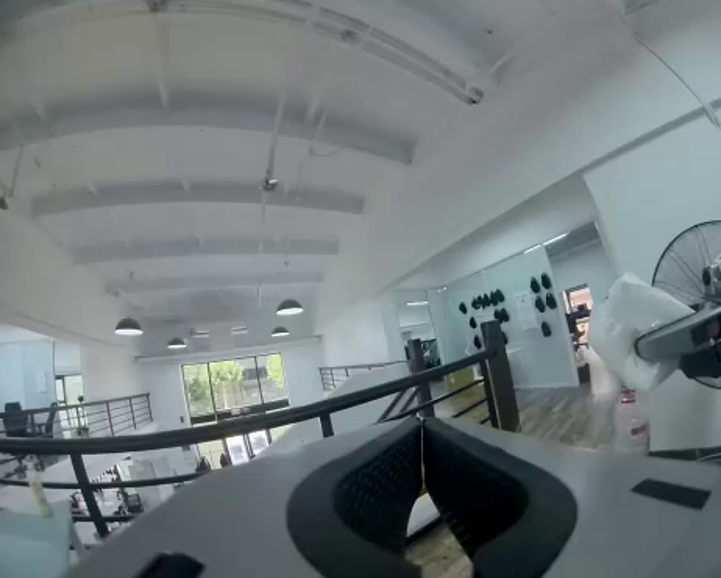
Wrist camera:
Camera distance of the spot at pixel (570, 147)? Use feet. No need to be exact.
Approx. 4 ft.

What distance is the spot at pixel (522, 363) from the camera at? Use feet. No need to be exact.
Approx. 11 ft.

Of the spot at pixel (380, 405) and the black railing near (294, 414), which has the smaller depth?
The black railing near (294, 414).

